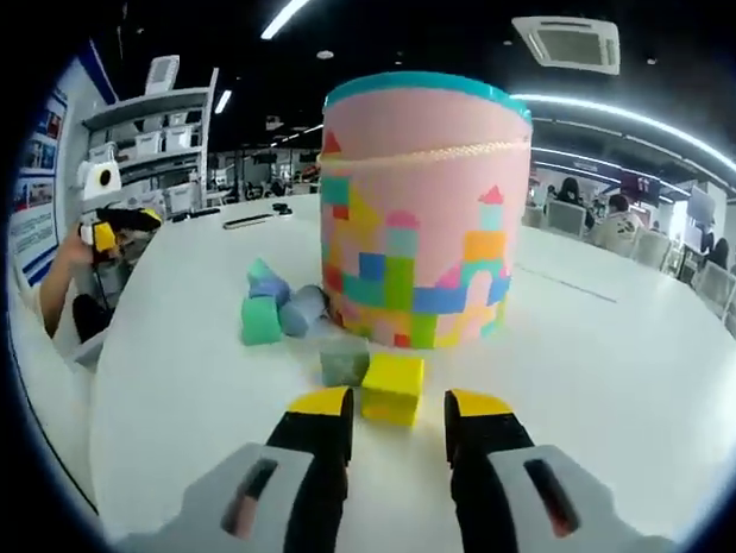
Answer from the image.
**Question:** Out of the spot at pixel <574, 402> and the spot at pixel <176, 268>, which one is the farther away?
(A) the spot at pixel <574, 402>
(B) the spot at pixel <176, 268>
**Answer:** (B)

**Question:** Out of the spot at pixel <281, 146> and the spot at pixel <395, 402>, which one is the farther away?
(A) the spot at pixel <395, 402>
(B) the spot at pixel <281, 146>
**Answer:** (B)

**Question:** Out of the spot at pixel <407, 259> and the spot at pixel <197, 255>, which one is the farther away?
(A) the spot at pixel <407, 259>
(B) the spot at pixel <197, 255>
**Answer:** (B)

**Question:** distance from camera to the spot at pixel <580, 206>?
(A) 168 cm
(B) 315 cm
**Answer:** (A)

